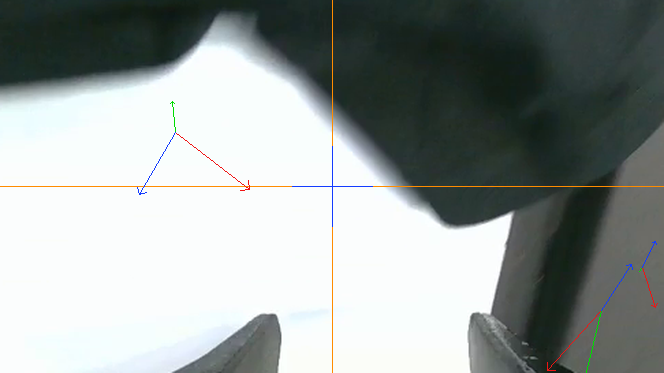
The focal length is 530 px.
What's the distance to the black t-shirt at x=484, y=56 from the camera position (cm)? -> 13.6 cm
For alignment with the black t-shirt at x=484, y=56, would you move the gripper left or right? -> Right
